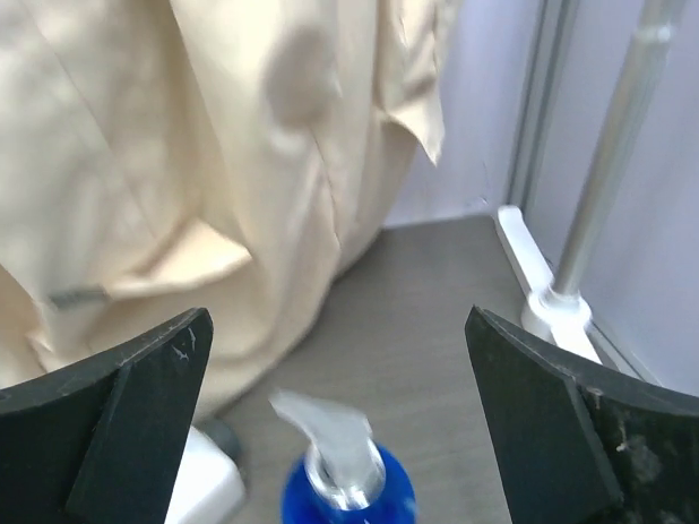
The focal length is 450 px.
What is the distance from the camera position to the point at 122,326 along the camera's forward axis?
267 millimetres

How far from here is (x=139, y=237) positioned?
0.801 ft

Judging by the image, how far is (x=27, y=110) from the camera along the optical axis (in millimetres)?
177

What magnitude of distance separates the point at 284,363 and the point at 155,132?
0.779 ft

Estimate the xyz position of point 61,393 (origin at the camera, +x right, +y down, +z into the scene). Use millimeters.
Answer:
(-51, 23, 77)

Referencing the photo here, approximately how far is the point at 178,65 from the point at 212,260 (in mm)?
112

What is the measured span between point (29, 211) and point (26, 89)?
0.049m

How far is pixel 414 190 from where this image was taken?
0.570 meters

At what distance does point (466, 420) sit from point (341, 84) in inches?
10.45

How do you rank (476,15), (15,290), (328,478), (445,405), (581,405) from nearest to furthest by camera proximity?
(581,405)
(328,478)
(15,290)
(445,405)
(476,15)

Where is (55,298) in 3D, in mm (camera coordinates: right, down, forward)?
(-140, 17, 208)

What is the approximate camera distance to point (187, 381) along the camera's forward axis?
0.128m

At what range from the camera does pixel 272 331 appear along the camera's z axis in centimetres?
34.3

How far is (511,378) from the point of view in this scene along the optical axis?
0.110 m

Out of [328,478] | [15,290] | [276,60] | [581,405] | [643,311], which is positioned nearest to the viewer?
[581,405]

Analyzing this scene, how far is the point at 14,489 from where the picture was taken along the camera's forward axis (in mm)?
63

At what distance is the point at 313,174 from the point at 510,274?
298mm

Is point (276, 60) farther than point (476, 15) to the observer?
No

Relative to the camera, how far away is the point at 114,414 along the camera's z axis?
8.9cm

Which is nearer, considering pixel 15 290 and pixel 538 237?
pixel 15 290

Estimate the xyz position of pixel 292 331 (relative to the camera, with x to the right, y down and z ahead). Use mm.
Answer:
(-50, 60, 388)

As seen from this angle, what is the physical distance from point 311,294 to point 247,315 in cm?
6.0

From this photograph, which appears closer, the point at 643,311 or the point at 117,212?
the point at 117,212
